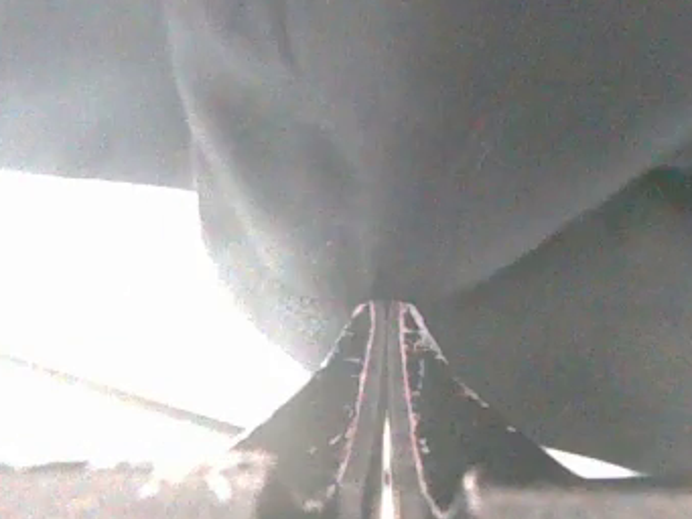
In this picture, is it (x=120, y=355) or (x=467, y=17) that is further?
(x=120, y=355)

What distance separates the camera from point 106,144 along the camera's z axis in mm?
194

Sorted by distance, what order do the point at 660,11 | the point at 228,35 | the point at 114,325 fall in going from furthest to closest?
the point at 114,325, the point at 228,35, the point at 660,11

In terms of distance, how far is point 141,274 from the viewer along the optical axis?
0.225m

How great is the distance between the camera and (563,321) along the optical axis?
0.173m

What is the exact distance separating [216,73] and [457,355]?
0.083 metres

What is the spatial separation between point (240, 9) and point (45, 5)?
2.05 inches

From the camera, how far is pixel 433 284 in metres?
0.171

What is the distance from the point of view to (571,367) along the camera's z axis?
180 mm

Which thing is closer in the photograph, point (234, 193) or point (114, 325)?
point (234, 193)

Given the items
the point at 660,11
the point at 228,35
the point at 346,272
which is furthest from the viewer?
the point at 346,272

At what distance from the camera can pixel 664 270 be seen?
0.155 m

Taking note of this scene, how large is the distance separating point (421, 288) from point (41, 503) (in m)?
0.141

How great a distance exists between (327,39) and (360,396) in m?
0.068

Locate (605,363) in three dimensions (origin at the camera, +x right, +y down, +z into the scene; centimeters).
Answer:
(5.9, 2.4, 17.6)

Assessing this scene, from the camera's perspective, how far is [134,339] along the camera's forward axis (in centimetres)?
25.0

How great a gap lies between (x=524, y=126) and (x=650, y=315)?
5.5cm

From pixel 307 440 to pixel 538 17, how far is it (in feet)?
0.257

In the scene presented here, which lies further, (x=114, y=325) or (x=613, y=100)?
(x=114, y=325)

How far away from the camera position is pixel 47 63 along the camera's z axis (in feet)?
0.595

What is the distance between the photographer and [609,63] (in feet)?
0.414

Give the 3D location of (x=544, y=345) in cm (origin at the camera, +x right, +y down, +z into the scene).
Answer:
(4.5, 2.0, 17.8)

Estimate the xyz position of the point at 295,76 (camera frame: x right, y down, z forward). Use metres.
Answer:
(-0.009, -0.034, 0.148)
